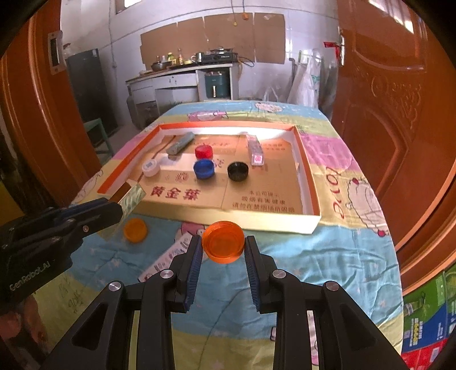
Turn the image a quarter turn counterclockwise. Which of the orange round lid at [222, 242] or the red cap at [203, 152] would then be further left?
the red cap
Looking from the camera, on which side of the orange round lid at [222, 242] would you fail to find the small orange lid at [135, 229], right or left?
right
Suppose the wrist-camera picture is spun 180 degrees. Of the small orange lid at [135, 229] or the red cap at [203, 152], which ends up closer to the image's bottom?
the red cap
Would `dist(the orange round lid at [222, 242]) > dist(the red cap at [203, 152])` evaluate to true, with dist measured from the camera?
no
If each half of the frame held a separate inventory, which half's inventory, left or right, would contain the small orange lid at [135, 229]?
left
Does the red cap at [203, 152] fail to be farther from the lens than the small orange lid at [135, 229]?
no
